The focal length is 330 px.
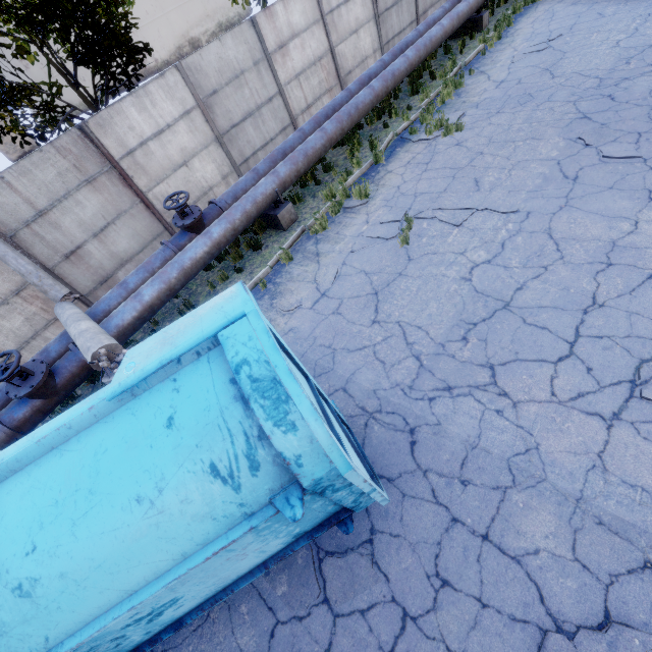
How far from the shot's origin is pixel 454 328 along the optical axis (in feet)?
16.6

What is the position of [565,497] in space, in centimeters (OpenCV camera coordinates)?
(248, 178, 338)

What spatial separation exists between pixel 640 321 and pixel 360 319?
3812 mm

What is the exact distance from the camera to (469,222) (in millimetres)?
6434

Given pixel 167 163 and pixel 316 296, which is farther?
pixel 167 163

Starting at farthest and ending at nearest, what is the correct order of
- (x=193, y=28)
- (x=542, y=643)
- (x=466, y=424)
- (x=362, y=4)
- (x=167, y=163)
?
(x=193, y=28) → (x=362, y=4) → (x=167, y=163) → (x=466, y=424) → (x=542, y=643)

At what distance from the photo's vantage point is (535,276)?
5.14 meters

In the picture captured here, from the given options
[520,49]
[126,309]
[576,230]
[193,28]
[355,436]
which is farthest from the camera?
[193,28]

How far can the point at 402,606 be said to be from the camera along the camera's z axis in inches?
130

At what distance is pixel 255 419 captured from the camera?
2.31 m

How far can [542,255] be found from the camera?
210 inches

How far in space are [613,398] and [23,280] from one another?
11011 millimetres

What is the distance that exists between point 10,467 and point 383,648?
12.0ft

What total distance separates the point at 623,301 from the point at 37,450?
6.65 meters

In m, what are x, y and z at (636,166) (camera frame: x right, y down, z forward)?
(5.53, -2.84, 5.82)

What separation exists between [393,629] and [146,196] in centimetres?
1009

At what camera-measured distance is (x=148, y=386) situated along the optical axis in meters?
2.52

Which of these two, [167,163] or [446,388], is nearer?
[446,388]

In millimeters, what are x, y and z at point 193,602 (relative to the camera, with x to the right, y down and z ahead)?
(-1282, 2668, 3145)

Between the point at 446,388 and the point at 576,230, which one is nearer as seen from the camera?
the point at 446,388

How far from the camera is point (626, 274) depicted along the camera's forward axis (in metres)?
4.64

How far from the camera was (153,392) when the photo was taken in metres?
2.50

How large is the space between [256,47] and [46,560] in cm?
1233
